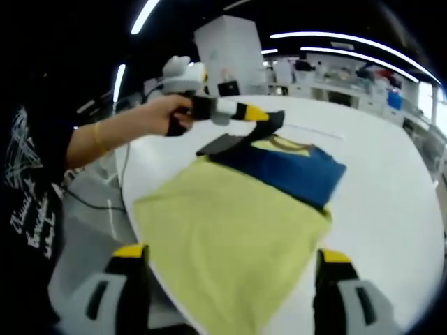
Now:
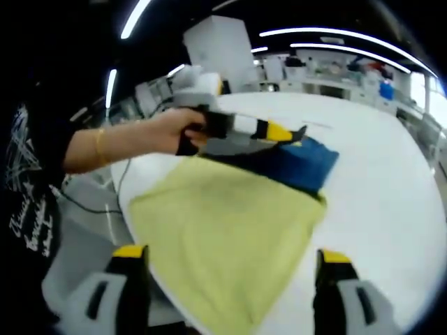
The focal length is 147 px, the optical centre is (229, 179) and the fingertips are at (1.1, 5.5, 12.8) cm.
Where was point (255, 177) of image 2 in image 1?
[261, 186]
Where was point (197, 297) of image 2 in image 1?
[199, 300]
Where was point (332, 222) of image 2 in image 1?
[336, 236]
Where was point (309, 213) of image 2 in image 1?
[313, 226]
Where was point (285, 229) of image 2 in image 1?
[289, 241]
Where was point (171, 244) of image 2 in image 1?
[175, 248]
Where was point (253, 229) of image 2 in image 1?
[258, 238]
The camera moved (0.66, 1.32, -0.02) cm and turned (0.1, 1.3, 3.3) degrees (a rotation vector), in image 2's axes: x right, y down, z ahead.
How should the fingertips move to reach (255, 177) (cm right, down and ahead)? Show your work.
Match in image 1: (261, 186)
Lens distortion: small
Without the rotation = (261, 186) rotated by (-0.1, -1.3, -3.3) degrees = (258, 184)
Shift in y = 184 - 177 = 7 px, too small to triangulate
Estimated depth ≈ 27.7 cm
Right of the camera = (x - centre x) * depth / focal length = (255 - 229) * 27.7 / 147 = 4.9 cm
Down from the camera = (y - centre y) * depth / focal length = (177 - 179) * 27.7 / 147 = -0.4 cm
From the fingertips = (right, down, depth) - fingertips = (4.9, -0.4, 27.7) - (1.1, 5.5, 12.8) = (3.8, -5.9, 14.9) cm
Between the fingers? no
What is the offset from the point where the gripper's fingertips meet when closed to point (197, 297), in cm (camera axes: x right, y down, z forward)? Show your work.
Match in image 1: (199, 300)
Lens distortion: too large to triangulate
Estimated depth ≈ 13.8 cm
Right of the camera ≈ -4.0 cm
Down from the camera ≈ 14.9 cm
From the fingertips = (right, down, depth) - fingertips = (-4.0, 14.9, 13.8) - (1.1, 5.5, 12.8) = (-5.1, 9.4, 1.0) cm
Between the fingers? no
